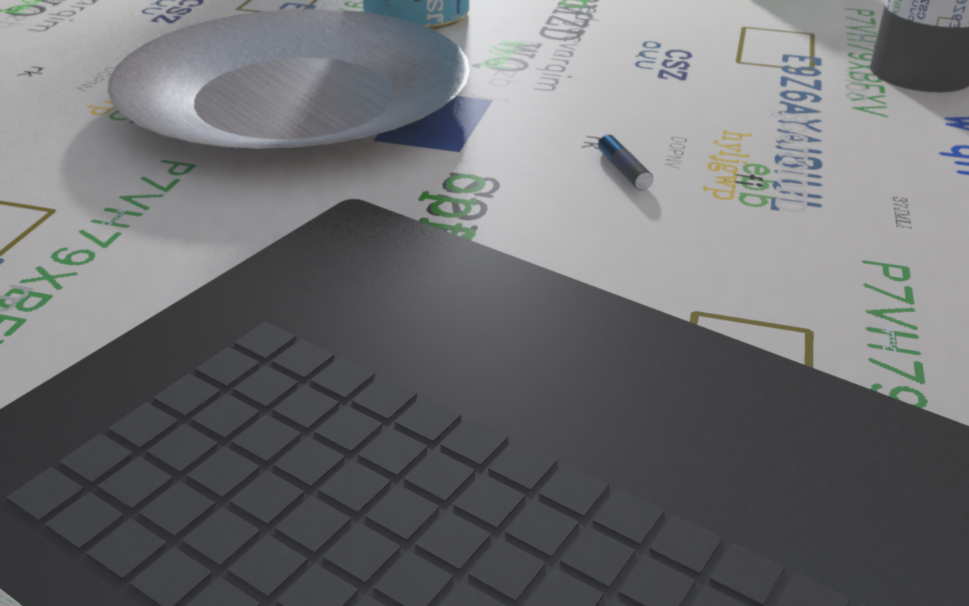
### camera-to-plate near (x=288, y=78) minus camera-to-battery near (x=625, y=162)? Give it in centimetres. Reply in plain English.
The depth of the plate near (x=288, y=78) exceeds that of the battery near (x=625, y=162) by 9.5 cm.

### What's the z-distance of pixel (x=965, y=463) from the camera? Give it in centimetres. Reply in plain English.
Along the camera's viewing axis, pixel (x=965, y=463) is 32.4 cm out.

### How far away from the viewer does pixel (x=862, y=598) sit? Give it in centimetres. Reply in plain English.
The scene depth at pixel (x=862, y=598) is 28.0 cm.

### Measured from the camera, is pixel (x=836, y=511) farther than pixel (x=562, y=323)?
No.

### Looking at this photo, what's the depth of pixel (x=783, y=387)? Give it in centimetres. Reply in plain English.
The range from the camera to pixel (x=783, y=387) is 35.4 cm.

